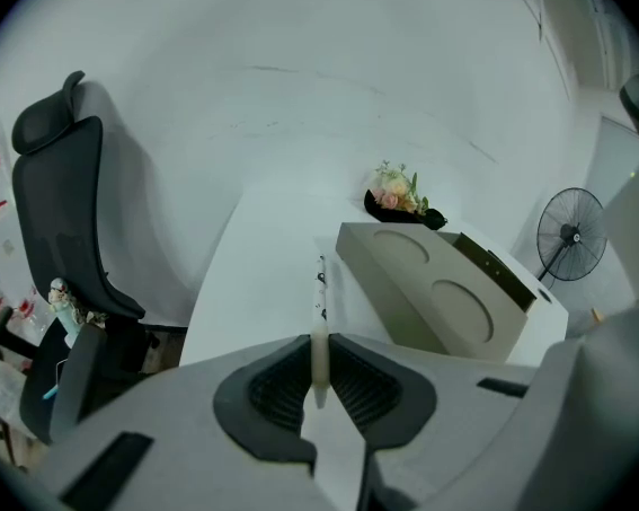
* **real distance the open box at [438, 298] to pixel [335, 168]:** 16 inches
* **depth to the open box at [438, 298]:** 6 inches
* **pixel [360, 282] → pixel [184, 156] length:** 20 inches
